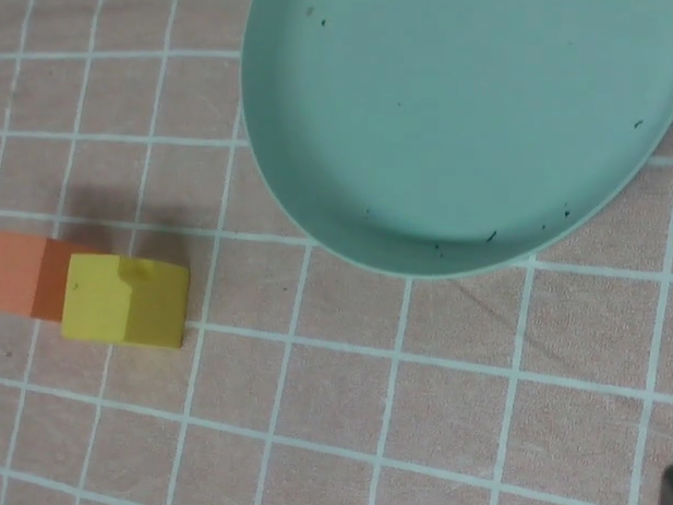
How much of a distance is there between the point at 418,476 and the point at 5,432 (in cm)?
21.7

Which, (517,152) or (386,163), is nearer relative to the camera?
(517,152)

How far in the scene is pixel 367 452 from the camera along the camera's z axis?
369mm

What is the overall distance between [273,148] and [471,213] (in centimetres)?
8.9

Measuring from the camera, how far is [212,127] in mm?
440

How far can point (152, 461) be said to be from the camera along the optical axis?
16.65 inches

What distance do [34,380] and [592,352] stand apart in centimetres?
26.7

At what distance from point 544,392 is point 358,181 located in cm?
11.4

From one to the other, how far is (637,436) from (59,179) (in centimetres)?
30.0

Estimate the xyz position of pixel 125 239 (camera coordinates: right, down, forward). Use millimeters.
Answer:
(-94, -6, 454)

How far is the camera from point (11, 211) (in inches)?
19.65

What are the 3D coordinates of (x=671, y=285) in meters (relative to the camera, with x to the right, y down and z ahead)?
(0.111, 0.011, 0.320)

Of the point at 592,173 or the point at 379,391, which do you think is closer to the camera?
the point at 592,173

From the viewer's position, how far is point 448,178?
37.1cm

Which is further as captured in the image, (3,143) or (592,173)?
(3,143)

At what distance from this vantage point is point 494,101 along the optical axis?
0.367 m

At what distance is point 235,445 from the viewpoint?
402mm

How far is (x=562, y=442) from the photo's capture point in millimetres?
330

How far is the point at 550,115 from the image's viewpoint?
353 mm

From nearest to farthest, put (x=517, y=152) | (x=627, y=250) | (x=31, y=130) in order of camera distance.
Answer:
(x=627, y=250), (x=517, y=152), (x=31, y=130)

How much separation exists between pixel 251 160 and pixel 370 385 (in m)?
0.114

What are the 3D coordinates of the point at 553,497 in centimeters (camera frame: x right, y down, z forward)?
(7.3, 8.3, 32.8)

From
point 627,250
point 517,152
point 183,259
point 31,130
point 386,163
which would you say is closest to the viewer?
point 627,250
